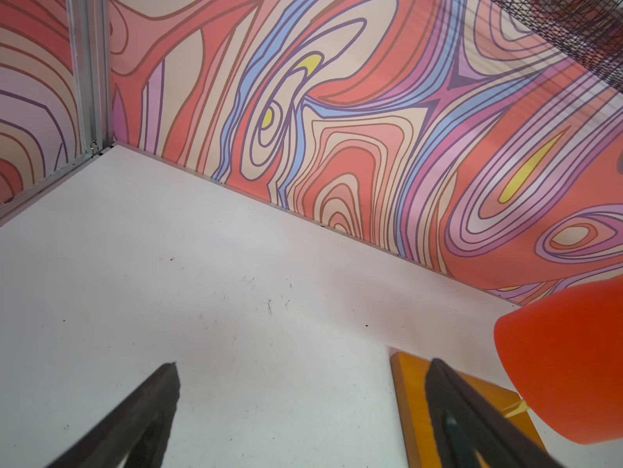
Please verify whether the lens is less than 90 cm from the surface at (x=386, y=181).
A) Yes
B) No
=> A
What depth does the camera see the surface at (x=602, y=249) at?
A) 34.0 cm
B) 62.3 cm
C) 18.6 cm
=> B
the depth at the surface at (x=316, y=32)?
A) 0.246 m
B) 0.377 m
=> B
